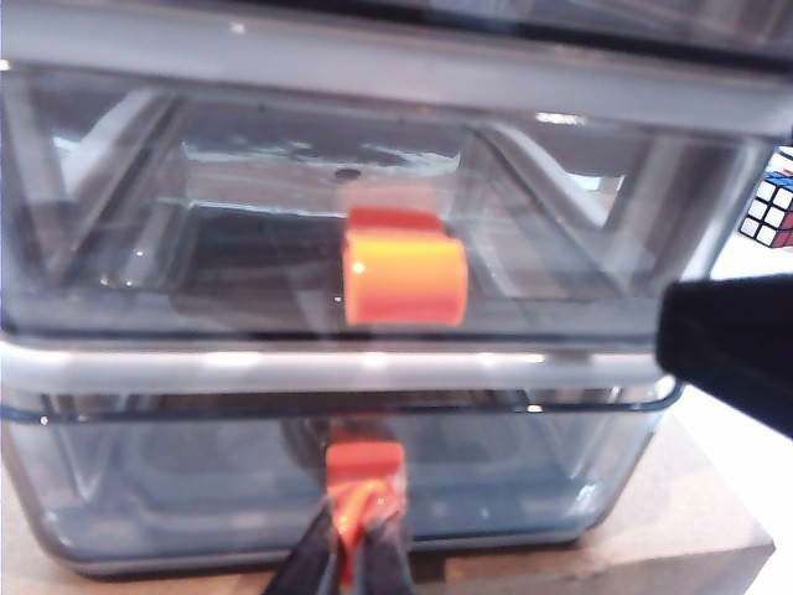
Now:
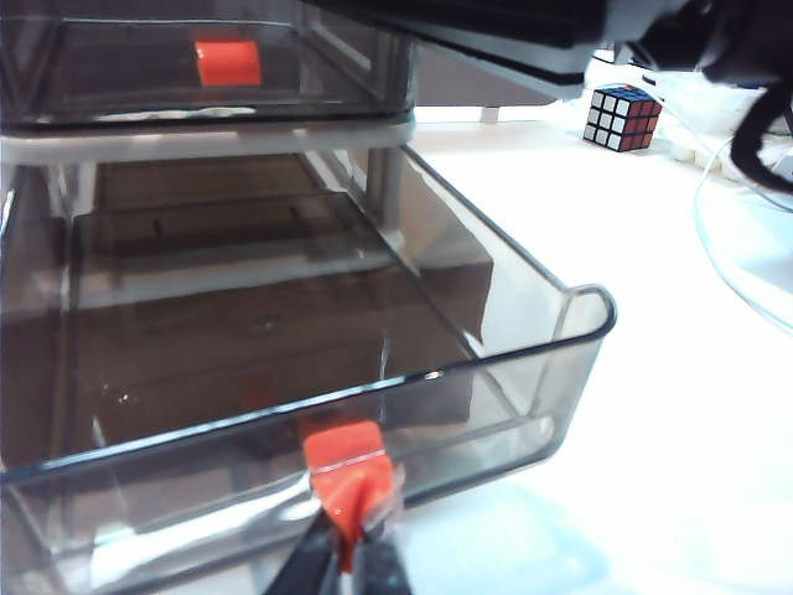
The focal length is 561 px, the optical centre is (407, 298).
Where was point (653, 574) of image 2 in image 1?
out of view
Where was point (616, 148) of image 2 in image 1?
[768, 243]
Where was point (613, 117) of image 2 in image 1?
[770, 207]
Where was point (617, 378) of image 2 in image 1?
out of view
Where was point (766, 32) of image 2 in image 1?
moved
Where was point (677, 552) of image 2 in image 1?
out of view
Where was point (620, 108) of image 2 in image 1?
[779, 198]
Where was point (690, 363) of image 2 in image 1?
out of view
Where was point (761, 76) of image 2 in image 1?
moved
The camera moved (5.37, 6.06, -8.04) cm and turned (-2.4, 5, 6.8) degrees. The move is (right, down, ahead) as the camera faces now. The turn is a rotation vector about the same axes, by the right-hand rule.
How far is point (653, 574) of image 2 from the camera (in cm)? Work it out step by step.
Match in image 1: out of view, so can't triangulate
Depth by eye ≈ 22.3 cm
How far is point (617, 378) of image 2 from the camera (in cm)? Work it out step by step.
Match in image 1: out of view, so can't triangulate
Depth by eye ≈ 32.7 cm
